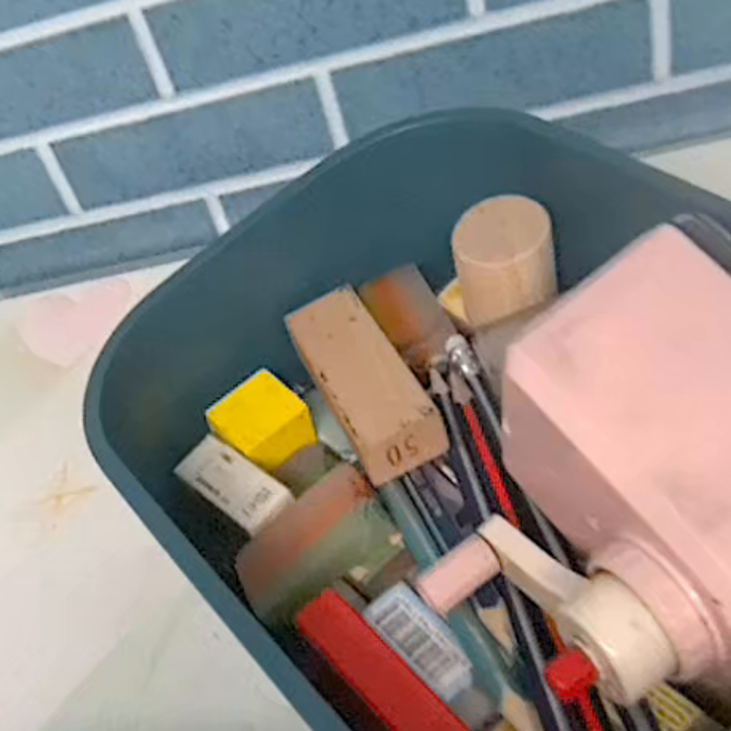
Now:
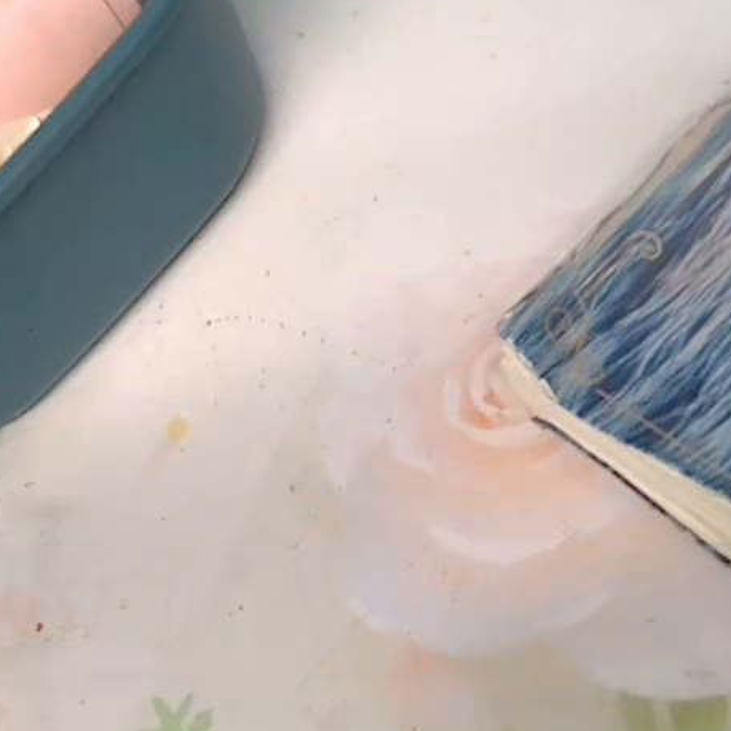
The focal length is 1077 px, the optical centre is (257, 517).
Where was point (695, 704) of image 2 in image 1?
out of view
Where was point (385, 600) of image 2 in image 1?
out of view
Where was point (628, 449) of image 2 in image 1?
out of view
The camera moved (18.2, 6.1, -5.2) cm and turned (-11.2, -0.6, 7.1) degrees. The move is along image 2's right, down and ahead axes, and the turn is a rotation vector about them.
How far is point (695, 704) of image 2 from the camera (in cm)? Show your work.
Match in image 1: out of view, so can't triangulate
Depth: about 20.4 cm
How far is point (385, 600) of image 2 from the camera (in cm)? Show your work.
Match in image 1: out of view, so can't triangulate
Depth: about 23.8 cm
